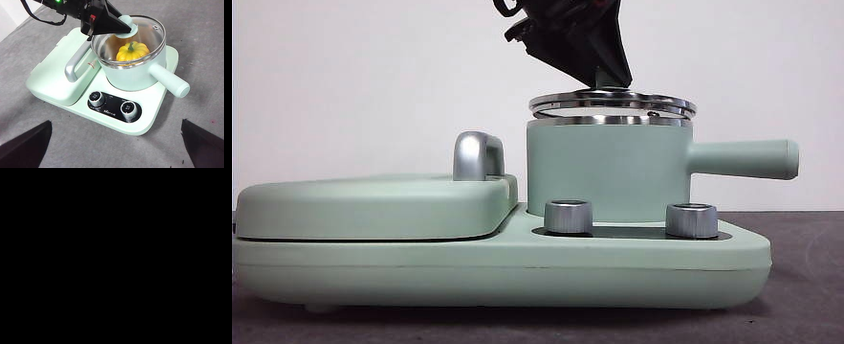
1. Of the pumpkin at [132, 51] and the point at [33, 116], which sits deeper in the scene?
The point at [33, 116] is further away.
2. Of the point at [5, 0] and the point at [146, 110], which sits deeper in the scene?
The point at [5, 0] is further away.
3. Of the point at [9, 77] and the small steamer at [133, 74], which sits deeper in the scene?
The point at [9, 77] is further away.
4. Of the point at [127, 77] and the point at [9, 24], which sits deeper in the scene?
The point at [9, 24] is further away.
